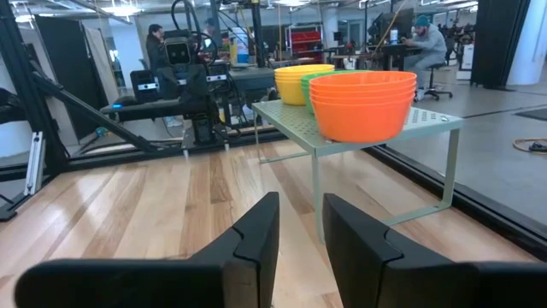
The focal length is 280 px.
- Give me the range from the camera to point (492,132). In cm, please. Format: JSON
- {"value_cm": 297.9}
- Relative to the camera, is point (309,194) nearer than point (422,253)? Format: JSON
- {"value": false}
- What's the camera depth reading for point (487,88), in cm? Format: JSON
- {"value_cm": 463.0}
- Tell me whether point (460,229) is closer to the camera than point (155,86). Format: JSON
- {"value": true}
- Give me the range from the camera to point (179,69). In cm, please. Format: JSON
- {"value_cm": 56.1}
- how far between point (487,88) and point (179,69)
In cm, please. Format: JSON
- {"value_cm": 562.1}
